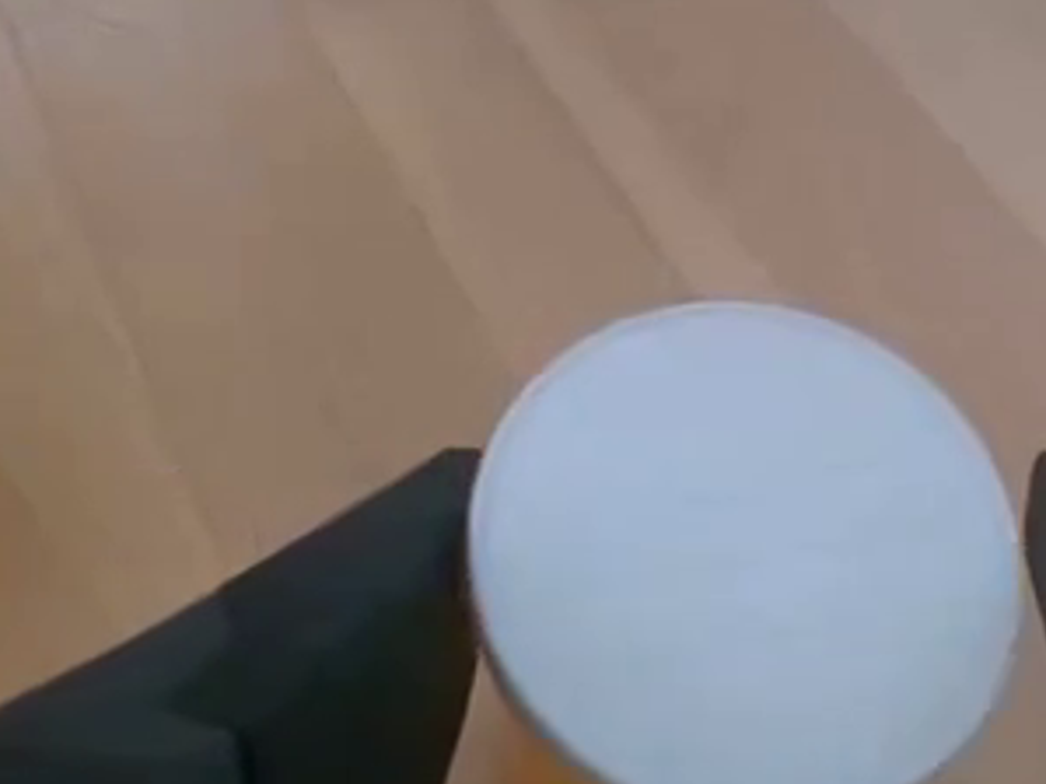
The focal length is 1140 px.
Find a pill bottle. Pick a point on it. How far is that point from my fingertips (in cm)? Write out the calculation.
Where the fingertips would meet: pixel (759, 523), depth ≈ 10.9 cm
Pill bottle: pixel (743, 582), depth ≈ 9.3 cm
Forward = object depth − fingertip depth = 9.3 − 10.9 = -1.6 cm
Right of the fingertips ≈ -0.3 cm
Down from the fingertips ≈ 0.2 cm
Straight-line distance = √(forward² + right² + down²) = √((-1.6)² + (-0.3)² + 0.2²) = 1.6 cm
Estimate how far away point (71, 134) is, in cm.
18.7
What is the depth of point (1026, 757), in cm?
15.4
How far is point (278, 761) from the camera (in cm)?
6.2
